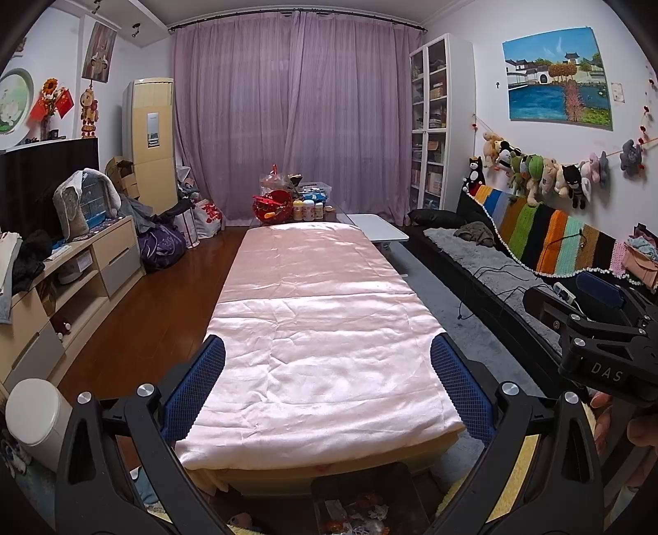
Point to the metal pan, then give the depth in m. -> not in frame
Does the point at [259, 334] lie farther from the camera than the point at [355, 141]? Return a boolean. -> false
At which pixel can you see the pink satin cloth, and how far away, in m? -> [321, 329], 0.5 meters
